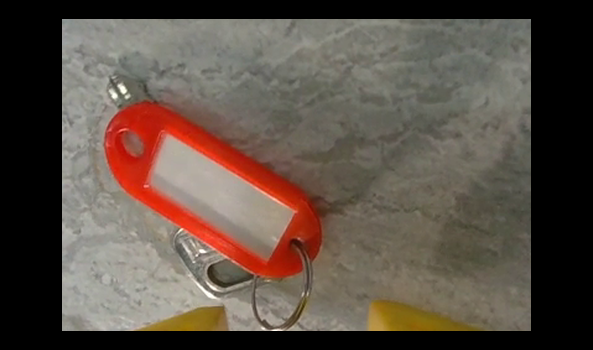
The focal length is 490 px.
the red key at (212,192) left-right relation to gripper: Left.
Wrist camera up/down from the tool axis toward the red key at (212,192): Up.
